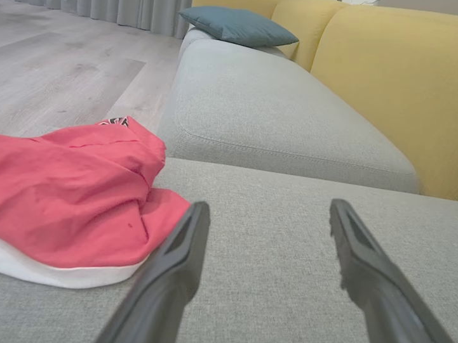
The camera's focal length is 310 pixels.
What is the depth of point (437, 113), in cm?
72.7
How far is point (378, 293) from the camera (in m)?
0.072
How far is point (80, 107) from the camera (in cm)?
126.7
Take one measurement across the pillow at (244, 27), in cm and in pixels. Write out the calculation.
Real size: about 65.5 cm
Edges: (179, 12), (298, 40)
Apparent size = sqrt((298 - 179)^2 + (40 - 12)^2) = 122 px
